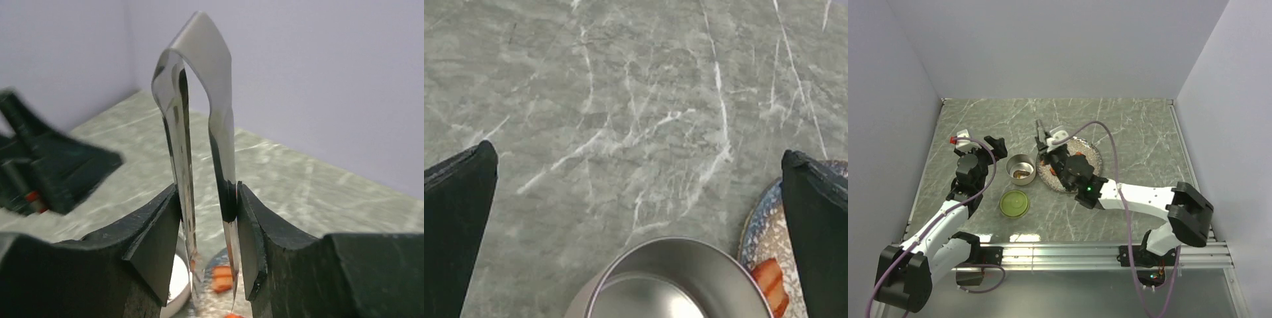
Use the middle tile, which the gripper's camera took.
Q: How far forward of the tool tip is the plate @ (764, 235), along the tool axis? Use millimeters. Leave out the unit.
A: 81
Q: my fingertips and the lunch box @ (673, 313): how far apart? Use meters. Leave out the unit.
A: 0.208
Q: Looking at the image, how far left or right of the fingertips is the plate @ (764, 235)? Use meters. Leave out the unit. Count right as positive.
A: 0.086
